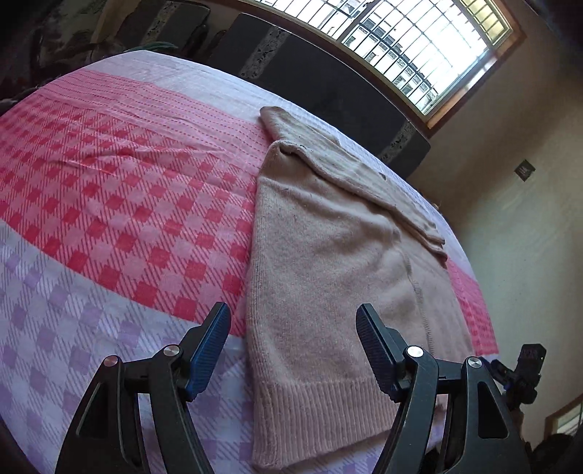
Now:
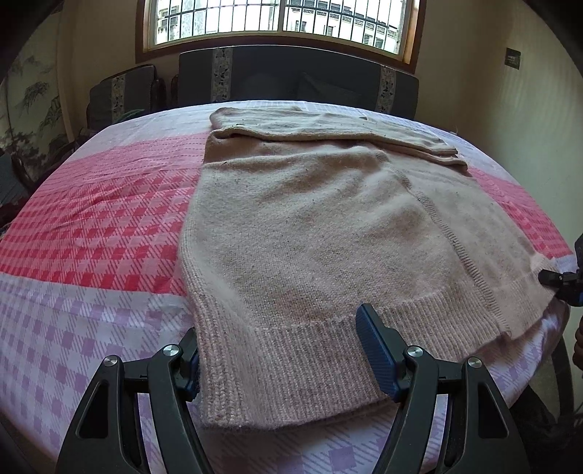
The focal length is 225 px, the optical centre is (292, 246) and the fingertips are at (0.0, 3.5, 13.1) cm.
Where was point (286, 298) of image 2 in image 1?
[333, 359]
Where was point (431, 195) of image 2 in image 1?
[421, 286]
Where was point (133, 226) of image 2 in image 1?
[178, 223]
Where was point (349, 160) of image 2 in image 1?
[377, 232]
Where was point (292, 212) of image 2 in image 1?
[339, 276]
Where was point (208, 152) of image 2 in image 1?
[269, 164]
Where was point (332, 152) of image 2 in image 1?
[369, 220]
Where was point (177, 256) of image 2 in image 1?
[241, 291]
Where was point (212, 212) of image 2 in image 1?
[277, 253]
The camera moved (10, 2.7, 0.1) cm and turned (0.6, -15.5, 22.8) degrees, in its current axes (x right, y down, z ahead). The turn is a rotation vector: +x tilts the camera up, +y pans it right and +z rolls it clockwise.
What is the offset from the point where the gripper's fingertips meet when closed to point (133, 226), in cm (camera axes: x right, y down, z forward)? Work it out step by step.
Match in image 1: (178, 223)
Lens distortion: too large to triangulate
Depth by eye ≈ 16.1 cm
Right of the camera ≈ -13.9 cm
Down from the camera ≈ -1.8 cm
From the fingertips = (right, down, depth) − fingertips = (-13.9, -1.8, 16.1) − (0.0, 3.5, 13.1) = (-13.9, -5.3, 3.0) cm
Would closing now pinch that exact spot? no
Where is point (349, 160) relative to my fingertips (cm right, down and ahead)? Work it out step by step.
Match in image 1: (377, 232)
Lens distortion: small
With the camera's turn undone = (377, 232) rotated by (-0.6, 15.5, -22.8) degrees = (440, 183)
Parallax in x = 440 − 349 = 91 px
Pixels from centre = 440 − 292 = 148 px
Depth = (focal length × move right − pixels from centre × move ahead) ÷ parallax = (225 × 10 − 148 × 0.1) ÷ 91 = (2250 − 14.8) ÷ 91 = 2235.2 ÷ 91 = 24.6 cm
Right of the camera ≈ 6.8 cm
Down from the camera ≈ -10.2 cm
From the fingertips = (right, down, depth) − fingertips = (6.8, -10.2, 24.6) − (0.0, 3.5, 13.1) = (6.8, -13.7, 11.5) cm
Would closing now pinch that exact spot? no
